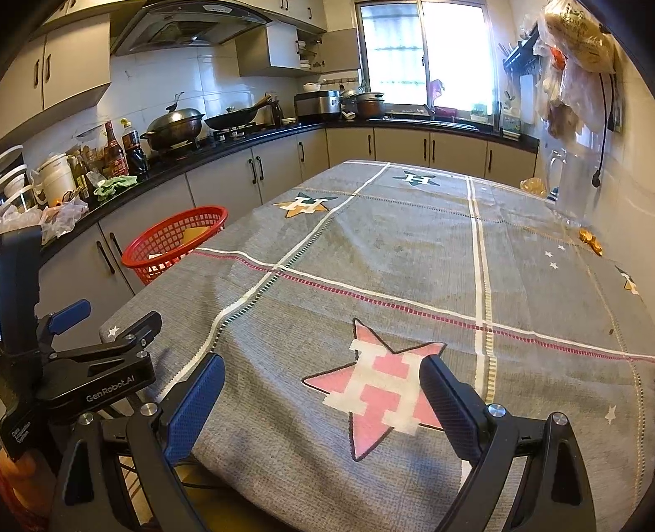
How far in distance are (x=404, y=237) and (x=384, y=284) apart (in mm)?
97

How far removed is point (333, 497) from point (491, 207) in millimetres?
476

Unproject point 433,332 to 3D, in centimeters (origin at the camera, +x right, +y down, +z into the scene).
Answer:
(8.3, 5.1, 18.2)

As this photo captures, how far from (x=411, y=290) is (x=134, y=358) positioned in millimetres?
223

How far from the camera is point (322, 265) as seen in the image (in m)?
0.266

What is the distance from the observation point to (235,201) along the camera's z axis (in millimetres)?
1099

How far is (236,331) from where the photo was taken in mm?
187

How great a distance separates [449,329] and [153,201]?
940 mm

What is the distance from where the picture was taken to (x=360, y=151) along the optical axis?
1.609 metres

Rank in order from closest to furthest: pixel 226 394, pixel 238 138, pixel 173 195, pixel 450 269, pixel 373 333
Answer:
pixel 226 394, pixel 373 333, pixel 450 269, pixel 173 195, pixel 238 138

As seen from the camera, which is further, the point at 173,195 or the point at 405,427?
the point at 173,195

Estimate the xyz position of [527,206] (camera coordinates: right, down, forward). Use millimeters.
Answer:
(419, -134, 403)

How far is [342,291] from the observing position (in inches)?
9.06

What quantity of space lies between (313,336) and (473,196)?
16.91 inches

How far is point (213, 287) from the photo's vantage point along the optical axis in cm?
23.8

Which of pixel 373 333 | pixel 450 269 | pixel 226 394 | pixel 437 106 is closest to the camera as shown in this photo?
pixel 226 394

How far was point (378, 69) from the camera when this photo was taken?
5.595 ft

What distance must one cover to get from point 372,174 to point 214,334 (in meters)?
0.488

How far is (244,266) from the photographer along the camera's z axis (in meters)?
0.268

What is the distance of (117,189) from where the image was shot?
645 millimetres

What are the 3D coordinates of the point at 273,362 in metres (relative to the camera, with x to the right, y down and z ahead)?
(-0.039, 0.068, 0.169)

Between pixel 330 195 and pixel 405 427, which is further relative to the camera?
pixel 330 195

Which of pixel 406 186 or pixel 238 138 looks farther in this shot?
pixel 238 138
